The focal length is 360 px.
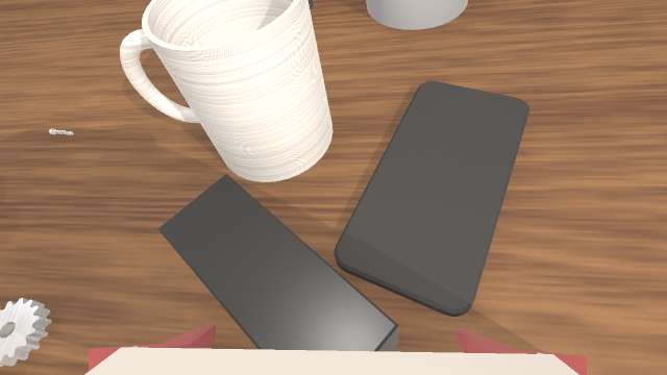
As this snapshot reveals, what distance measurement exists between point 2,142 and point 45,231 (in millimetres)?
119

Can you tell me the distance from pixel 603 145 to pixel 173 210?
10.49 inches

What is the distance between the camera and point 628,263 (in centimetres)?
17.4

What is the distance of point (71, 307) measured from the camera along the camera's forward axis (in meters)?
0.20

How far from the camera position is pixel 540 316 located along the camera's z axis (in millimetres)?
166

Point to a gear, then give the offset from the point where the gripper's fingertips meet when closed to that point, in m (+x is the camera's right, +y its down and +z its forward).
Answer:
(21, 329), offset (-0.165, 0.014, 0.039)

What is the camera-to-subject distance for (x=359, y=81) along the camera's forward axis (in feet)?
0.90

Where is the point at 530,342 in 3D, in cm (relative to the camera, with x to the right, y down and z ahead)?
(8.9, 6.9, 16.1)

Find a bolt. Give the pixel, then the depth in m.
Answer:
[59, 132], 0.283 m

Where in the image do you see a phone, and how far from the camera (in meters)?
[436,197], 0.199 meters

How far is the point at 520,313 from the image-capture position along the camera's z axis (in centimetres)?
16.8

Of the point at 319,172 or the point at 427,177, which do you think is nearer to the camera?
the point at 427,177

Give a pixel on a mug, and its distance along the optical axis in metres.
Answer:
(240, 79), 0.165 metres

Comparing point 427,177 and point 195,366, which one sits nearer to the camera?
point 195,366

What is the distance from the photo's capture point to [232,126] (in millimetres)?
190

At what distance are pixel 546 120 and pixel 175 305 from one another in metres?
0.25

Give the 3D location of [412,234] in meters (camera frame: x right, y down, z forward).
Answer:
(0.041, 0.025, 0.189)

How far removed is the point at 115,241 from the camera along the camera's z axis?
0.729 feet

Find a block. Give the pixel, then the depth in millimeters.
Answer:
(273, 277), 153 millimeters

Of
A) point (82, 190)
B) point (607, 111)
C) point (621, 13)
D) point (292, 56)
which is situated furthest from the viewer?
point (621, 13)

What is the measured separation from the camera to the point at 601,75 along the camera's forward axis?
24.4 cm

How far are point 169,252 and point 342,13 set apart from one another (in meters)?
0.25
